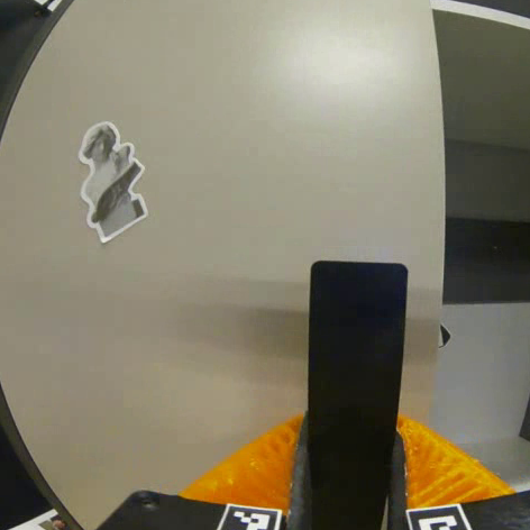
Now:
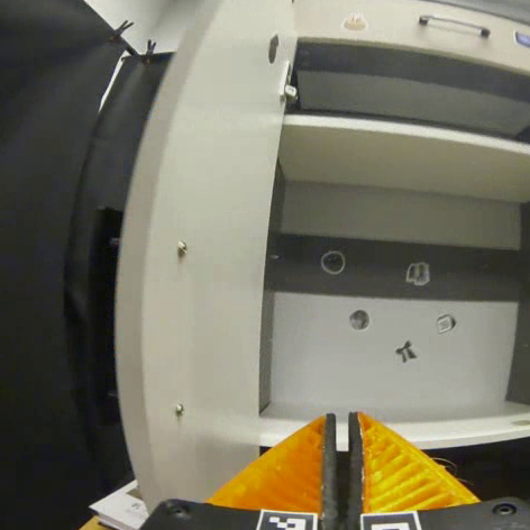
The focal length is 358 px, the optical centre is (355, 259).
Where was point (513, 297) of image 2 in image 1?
out of view
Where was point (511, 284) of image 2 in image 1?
out of view
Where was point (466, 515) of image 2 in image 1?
on the gripper
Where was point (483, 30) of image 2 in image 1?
out of view
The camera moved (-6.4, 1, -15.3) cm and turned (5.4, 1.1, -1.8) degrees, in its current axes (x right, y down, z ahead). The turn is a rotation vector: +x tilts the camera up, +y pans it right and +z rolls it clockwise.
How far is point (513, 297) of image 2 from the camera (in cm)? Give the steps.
Same point in image 1: out of view, so can't triangulate
Estimated depth ≈ 44.5 cm
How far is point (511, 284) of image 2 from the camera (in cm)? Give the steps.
Same point in image 1: out of view, so can't triangulate
Estimated depth ≈ 44.6 cm
